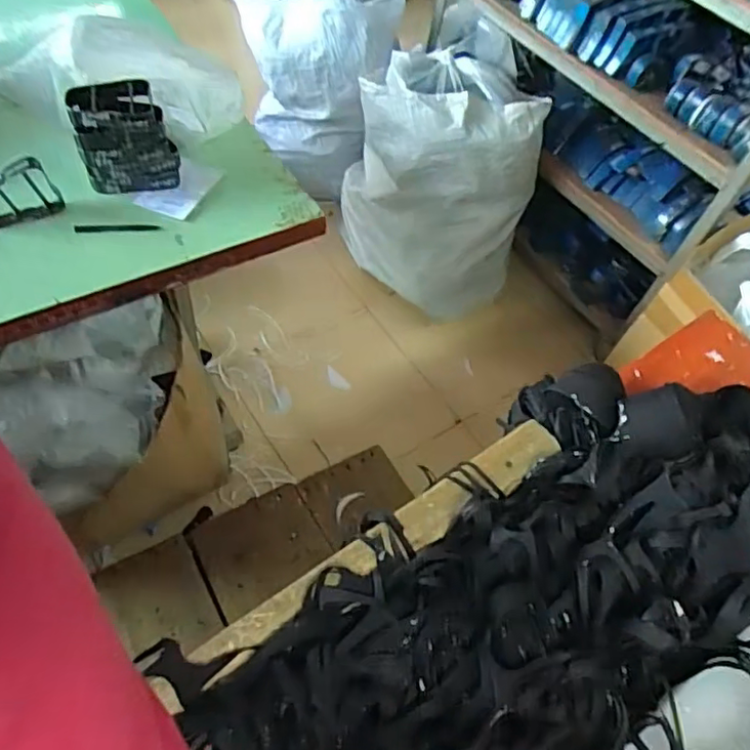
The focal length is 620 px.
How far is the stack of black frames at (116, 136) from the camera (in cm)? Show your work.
Endpoints: (76, 145), (177, 146)
Actual size ≈ 16.8 cm
Size in pixels = √((177 - 76)² + (146 - 145)²) = 101 px
Distance from the camera = focal length · actual size / size in pixels = 620 · 16.8 / 101 = 103.1 cm
